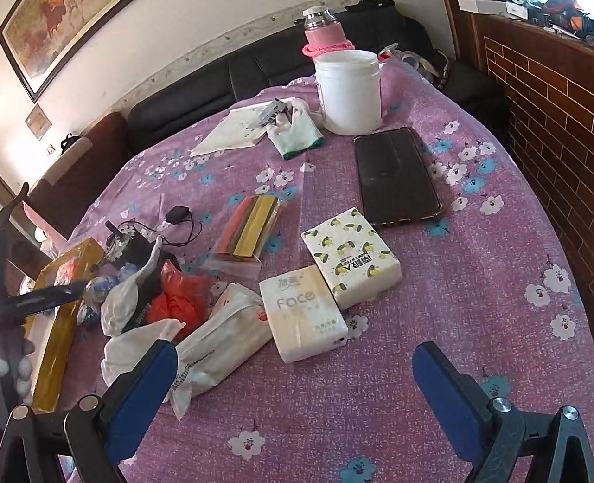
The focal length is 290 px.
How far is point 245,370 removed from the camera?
199 mm

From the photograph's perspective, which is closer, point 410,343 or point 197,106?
point 410,343

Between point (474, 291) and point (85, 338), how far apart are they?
0.45m

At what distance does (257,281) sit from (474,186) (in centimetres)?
21.9

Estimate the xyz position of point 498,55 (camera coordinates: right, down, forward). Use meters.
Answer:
(0.769, -0.732, 0.712)

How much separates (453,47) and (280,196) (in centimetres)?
161.3

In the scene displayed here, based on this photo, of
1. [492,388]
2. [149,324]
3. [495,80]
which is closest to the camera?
[492,388]

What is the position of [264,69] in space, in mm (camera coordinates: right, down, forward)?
(-168, -912, 1303)

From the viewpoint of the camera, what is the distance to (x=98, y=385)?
0.767ft

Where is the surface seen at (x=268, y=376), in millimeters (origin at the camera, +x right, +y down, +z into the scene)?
(-21, 98, 190)

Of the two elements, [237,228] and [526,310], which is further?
[237,228]

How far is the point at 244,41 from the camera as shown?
137.2 cm

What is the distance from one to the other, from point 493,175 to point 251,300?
241mm

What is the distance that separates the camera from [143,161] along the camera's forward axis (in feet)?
2.33

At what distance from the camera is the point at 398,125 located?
1.109 ft

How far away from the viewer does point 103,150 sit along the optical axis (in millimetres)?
1481

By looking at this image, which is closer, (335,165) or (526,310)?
(526,310)

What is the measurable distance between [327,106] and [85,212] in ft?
5.25

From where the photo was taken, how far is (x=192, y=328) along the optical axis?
222 mm

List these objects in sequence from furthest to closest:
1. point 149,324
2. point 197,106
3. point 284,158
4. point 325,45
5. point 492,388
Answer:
point 197,106 → point 325,45 → point 284,158 → point 149,324 → point 492,388

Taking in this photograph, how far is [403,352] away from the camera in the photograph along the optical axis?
168 mm

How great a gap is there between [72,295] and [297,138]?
347mm

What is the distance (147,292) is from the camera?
23.7 centimetres
